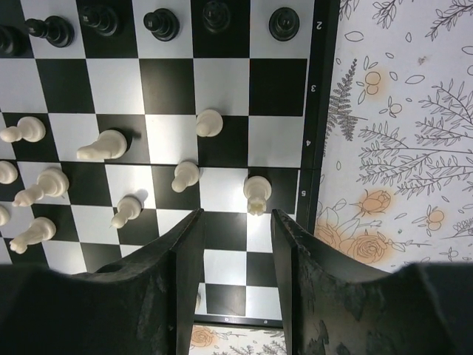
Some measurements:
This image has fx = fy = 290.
Would the gripper have to move left to line up with the white pawn at (30, 129)? (Y/N) -> Y
In the camera's frame, what displacement brings the white pawn at (30, 129) to where the cream-white pawn at (52, 184) is? Give left/right, up/down and forward/back. I need it in centimetres. No need to be exact. -> right 1 centimeter, down 3 centimeters, forward 1 centimeter
